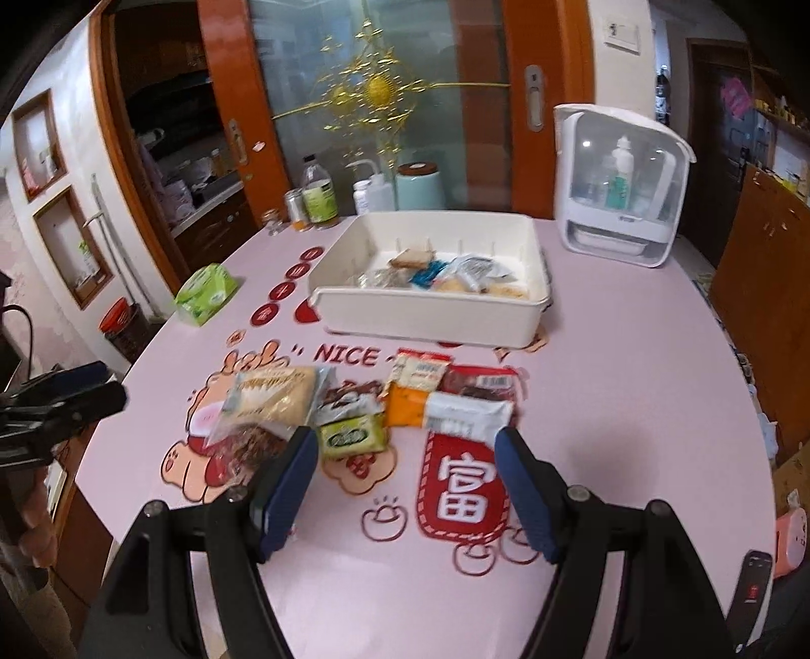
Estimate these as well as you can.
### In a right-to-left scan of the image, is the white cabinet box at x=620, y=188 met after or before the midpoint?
Before

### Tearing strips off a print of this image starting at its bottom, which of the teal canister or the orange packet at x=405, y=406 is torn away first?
The orange packet

